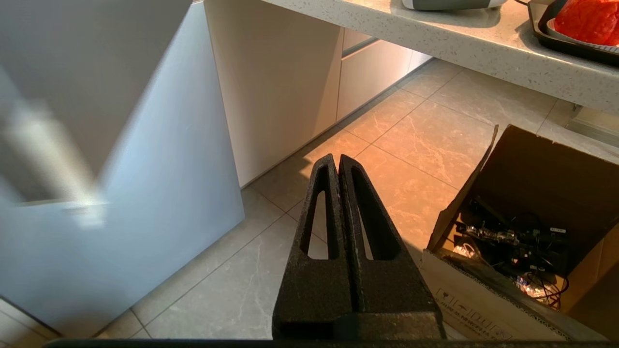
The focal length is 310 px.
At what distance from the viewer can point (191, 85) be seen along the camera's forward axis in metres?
0.732

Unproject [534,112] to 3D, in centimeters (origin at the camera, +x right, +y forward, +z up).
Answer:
(125.5, 171.5, 34.7)

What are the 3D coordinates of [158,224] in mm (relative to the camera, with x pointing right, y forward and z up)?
(-419, 864, -135)

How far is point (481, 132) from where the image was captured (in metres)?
1.584

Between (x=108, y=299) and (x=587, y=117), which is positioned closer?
(x=108, y=299)

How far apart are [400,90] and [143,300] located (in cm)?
164.5

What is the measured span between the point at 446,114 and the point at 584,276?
0.986 metres

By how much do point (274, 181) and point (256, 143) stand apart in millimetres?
257

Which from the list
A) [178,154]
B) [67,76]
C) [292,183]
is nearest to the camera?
[67,76]

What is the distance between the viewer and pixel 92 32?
0.542 meters

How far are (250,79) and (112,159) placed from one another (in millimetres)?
452

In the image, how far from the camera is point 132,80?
24.80 inches

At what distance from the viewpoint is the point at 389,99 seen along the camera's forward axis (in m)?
1.785

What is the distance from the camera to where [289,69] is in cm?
106.0

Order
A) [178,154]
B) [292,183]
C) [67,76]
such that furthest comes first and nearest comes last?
[292,183], [178,154], [67,76]

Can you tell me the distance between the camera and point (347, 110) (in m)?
1.506

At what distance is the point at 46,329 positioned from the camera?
2.808 ft

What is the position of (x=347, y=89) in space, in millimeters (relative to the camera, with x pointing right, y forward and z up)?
(171, 1404, 387)

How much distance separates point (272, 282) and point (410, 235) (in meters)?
0.527

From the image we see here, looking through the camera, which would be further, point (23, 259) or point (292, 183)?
point (292, 183)

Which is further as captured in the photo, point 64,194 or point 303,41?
point 303,41

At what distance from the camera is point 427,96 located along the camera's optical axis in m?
1.813

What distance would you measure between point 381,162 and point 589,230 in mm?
755
